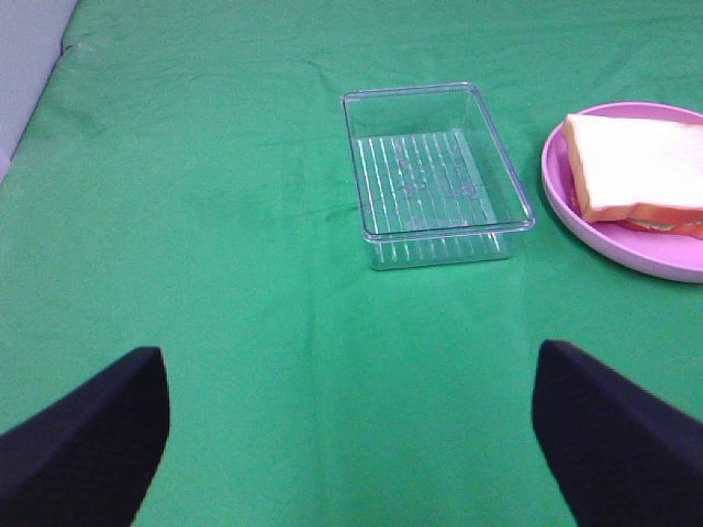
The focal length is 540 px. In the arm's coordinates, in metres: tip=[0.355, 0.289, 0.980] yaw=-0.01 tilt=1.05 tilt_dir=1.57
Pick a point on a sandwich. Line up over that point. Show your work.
Sandwich: at (644, 167)
Where the gripper would land: below the picture
Error right in the picture ~ 0.249 m
Error up in the picture ~ 0.283 m
Picture right, in the arm's axes = (cos(yaw), sin(yaw)) = (cos(-0.01), sin(-0.01)) = (1.000, -0.010)
Picture up, in the arm's axes = (-sin(yaw), cos(yaw)) = (0.010, 1.000)
Move = error right * picture right + error up * picture up = 0.249 * (1.000, -0.010) + 0.283 * (0.010, 1.000) = (0.252, 0.281) m
Goal = tip + move = (0.355, 0.289) + (0.252, 0.281) = (0.607, 0.570) m
Length of the move = sqrt(0.252**2 + 0.281**2) = 0.377 m
Lined up already (within 0.02 m)? 0.377 >= 0.02, so no
